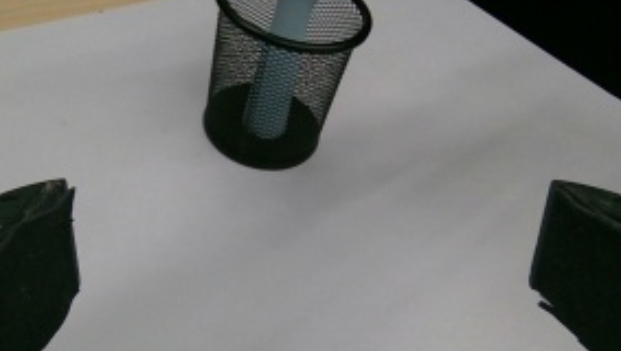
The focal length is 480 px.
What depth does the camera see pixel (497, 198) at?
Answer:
Maybe 36.1 centimeters.
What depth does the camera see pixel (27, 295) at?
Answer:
Maybe 6.9 centimeters.
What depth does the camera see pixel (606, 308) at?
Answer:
Maybe 8.0 centimeters.
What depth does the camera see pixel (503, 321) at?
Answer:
Maybe 28.9 centimeters.
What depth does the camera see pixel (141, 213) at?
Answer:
Maybe 26.9 centimeters.
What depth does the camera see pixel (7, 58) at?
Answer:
Maybe 32.4 centimeters.
